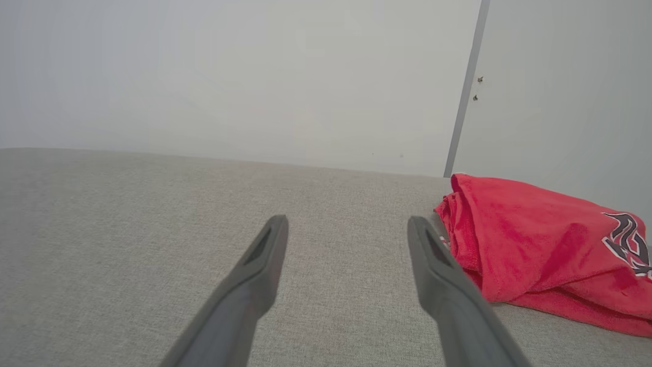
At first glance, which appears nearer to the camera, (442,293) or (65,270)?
(442,293)

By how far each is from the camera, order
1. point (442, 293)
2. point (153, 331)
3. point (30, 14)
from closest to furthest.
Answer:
1. point (442, 293)
2. point (153, 331)
3. point (30, 14)

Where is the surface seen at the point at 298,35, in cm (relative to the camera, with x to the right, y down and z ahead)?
(-5.5, -29.3, 58.7)

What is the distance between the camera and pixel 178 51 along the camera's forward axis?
623mm

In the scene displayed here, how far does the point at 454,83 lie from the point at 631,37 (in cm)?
36.4

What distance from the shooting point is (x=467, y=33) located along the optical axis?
0.550 m

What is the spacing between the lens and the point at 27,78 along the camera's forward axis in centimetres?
67.5

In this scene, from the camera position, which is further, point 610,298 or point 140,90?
point 140,90

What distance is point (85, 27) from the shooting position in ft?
2.020

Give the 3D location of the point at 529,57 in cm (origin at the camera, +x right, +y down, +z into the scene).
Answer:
(41.9, -26.0, 57.9)

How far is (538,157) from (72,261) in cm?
84.2

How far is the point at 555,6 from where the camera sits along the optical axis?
0.528m

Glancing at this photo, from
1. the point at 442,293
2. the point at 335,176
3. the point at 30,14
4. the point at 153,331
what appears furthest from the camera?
the point at 30,14

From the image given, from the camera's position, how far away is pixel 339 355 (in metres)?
0.213

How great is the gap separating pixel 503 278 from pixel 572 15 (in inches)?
23.59

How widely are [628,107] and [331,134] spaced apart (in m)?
0.653

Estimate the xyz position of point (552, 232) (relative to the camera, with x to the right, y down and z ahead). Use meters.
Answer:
(0.206, 0.045, 0.261)

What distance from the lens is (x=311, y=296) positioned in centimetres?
25.2

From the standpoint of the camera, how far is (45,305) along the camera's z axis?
24.8 centimetres

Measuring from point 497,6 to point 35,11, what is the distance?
936mm

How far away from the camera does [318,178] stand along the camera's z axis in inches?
16.71

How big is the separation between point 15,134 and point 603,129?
4.561 ft

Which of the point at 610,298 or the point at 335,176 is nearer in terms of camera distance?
the point at 610,298
